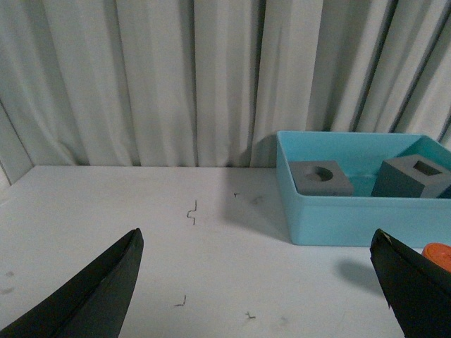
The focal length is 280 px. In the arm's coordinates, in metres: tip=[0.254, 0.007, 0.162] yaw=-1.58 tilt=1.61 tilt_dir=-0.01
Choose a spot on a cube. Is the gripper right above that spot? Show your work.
Cube: at (315, 177)
Going straight down, the gripper lands: below the picture
Offset right in the picture ≈ 0.153 m
Offset up in the picture ≈ 0.348 m
Picture right, in the arm's axes = (cos(yaw), sin(yaw)) = (cos(-1.58), sin(-1.58)) = (-0.009, -1.000)
Picture up, in the arm's axes = (-sin(yaw), cos(yaw)) = (1.000, -0.009)
Move = offset right * picture right + offset up * picture up = 0.153 * (-0.009, -1.000) + 0.348 * (1.000, -0.009) = (0.347, -0.156) m
Goal = tip + move = (0.254, 0.007) + (0.347, -0.156) = (0.601, -0.149) m
Length of the move = sqrt(0.347^2 + (-0.156)^2) = 0.380 m
Lined up (within 0.02 m)? 0.380 >= 0.02, so no
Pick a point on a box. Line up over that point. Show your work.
Box: at (309, 220)
Going straight down, the gripper lands: below the picture
Offset right in the picture ≈ 0.122 m
Offset up in the picture ≈ 0.256 m
Picture right, in the arm's axes = (cos(yaw), sin(yaw)) = (cos(-1.58), sin(-1.58)) = (-0.009, -1.000)
Picture up, in the arm's axes = (-sin(yaw), cos(yaw)) = (1.000, -0.009)
Move = offset right * picture right + offset up * picture up = 0.122 * (-0.009, -1.000) + 0.256 * (1.000, -0.009) = (0.255, -0.124) m
Goal = tip + move = (0.254, 0.007) + (0.255, -0.124) = (0.509, -0.117) m
Length of the move = sqrt(0.255^2 + (-0.124)^2) = 0.284 m
Lined up already (within 0.02 m)? 0.284 >= 0.02, so no
